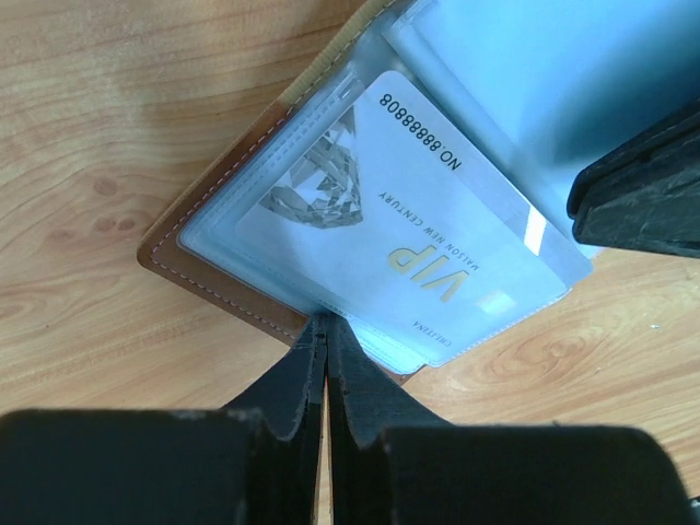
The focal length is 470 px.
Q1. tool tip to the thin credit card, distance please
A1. approx. 4.4 cm

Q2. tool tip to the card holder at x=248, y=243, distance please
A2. approx. 4.2 cm

